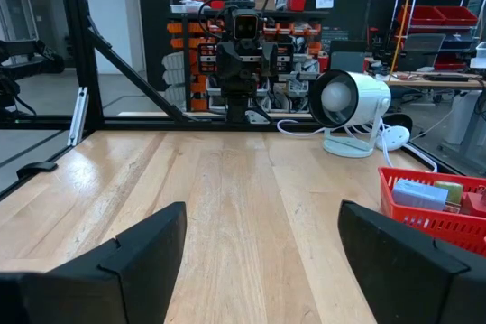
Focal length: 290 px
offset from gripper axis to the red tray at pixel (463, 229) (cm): right by 23 and down by 12
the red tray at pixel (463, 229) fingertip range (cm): 31
